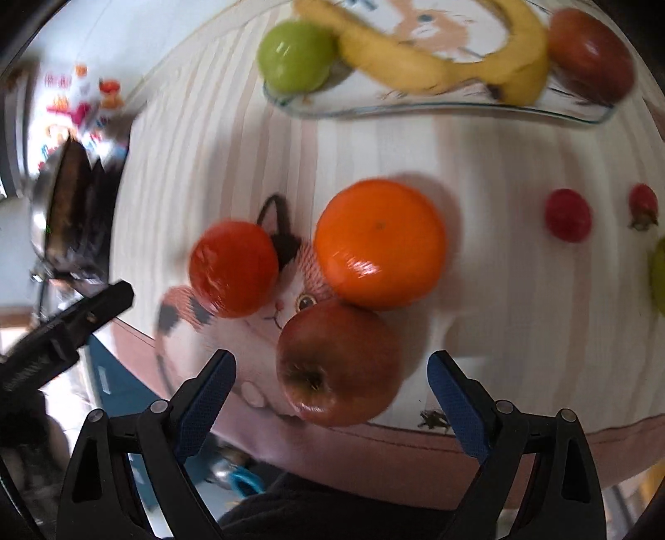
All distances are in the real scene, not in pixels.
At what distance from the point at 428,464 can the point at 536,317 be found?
0.385ft

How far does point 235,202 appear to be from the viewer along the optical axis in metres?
0.202

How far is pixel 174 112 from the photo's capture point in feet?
0.891

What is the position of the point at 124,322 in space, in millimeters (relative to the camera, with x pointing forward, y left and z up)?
(332, 354, -70)

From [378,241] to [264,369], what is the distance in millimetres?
140

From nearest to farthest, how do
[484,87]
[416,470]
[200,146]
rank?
[484,87], [416,470], [200,146]

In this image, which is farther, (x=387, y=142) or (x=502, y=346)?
(x=387, y=142)

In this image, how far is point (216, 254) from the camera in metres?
0.142

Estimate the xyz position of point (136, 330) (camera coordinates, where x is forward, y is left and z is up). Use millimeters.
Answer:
(305, 296, -73)

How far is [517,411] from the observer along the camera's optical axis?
0.197 ft

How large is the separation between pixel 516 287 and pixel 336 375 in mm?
108

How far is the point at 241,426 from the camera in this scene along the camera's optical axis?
0.668ft

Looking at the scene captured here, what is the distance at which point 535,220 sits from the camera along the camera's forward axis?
0.358 ft

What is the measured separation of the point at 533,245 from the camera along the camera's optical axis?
111mm

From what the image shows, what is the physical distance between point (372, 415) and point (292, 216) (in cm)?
13.7

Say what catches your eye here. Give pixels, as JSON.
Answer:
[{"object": "green apple", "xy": [296, 56]}, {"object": "glass plate", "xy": [463, 95]}, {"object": "red apple", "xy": [589, 54]}]

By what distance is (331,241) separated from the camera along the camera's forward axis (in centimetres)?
11.3
